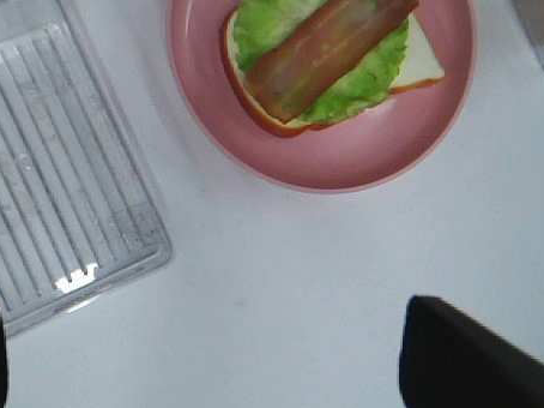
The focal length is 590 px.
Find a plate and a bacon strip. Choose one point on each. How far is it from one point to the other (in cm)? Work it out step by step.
Plate: pixel (366, 150), depth ≈ 41.4 cm
Bacon strip: pixel (337, 36), depth ≈ 38.7 cm
Offset across the image ≈ 7.7 cm
Depth offset = 41.4 − 38.7 = 2.7 cm
Distance = √(offset across the image² + depth offset²) = √(7.7² + 2.7²) = 8.2 cm
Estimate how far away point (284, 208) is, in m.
0.416
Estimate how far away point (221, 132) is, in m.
0.401
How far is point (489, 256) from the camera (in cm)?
42.7
